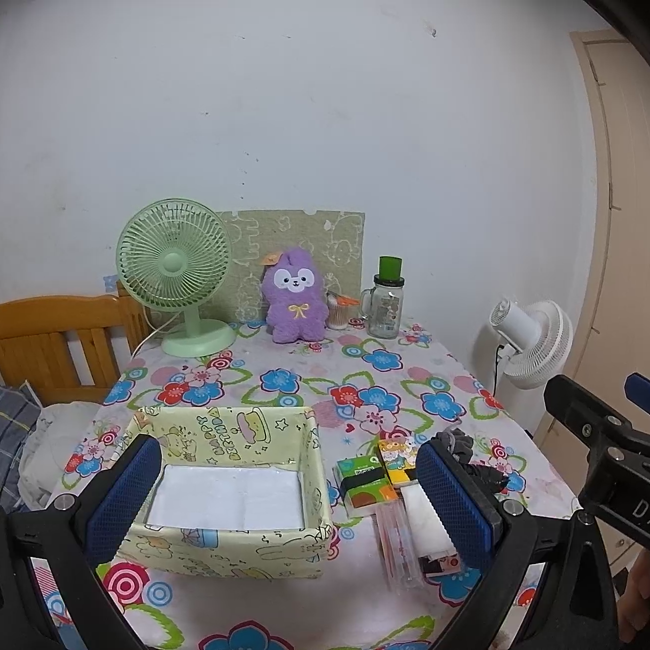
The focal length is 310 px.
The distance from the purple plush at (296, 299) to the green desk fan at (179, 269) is 27.2 cm.
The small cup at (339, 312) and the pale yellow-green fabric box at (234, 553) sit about 62.1 cm from each other.
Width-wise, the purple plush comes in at 13.7 cm.
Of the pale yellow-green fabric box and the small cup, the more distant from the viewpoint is the small cup.
